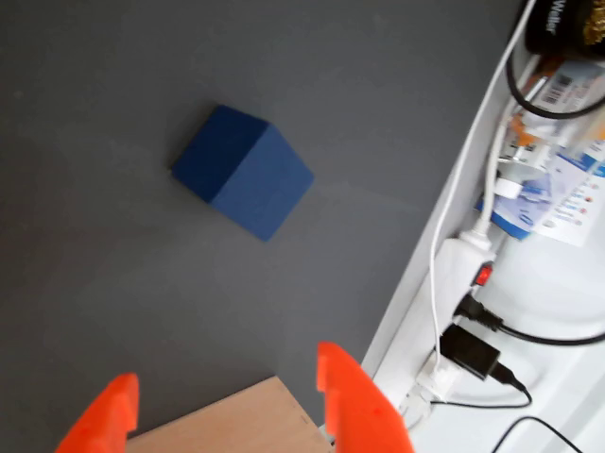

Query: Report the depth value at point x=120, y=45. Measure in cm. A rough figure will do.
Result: 13cm
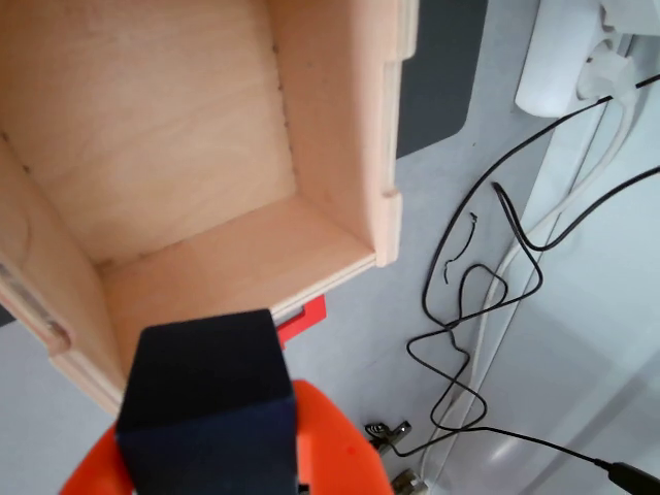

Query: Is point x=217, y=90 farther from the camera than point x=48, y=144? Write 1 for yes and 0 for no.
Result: 1
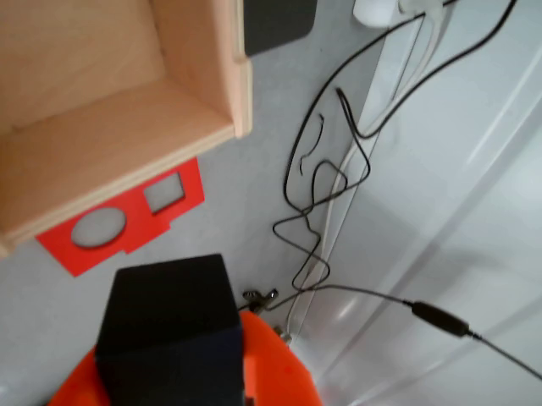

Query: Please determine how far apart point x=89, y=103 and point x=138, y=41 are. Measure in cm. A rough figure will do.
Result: 6cm
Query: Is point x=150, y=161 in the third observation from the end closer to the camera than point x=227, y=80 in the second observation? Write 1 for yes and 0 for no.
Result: 1
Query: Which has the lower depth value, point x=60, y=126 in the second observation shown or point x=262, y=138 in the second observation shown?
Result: Point x=60, y=126 in the second observation shown
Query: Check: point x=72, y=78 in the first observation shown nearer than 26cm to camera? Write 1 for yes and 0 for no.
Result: 1
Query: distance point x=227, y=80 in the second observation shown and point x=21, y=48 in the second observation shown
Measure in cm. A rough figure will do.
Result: 9cm
